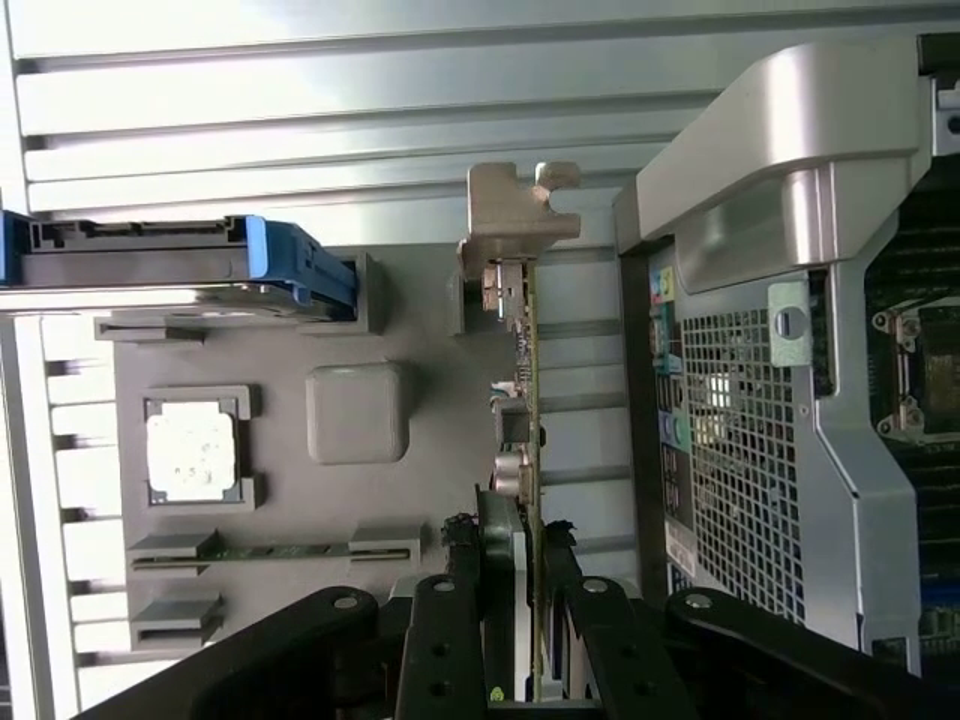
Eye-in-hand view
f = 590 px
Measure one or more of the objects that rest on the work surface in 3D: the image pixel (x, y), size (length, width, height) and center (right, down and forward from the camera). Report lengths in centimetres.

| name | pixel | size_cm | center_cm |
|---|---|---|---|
| silver computer case | [758, 230] | [18.0, 4.9, 16.7] | [10.3, 0.6, 23.5] |

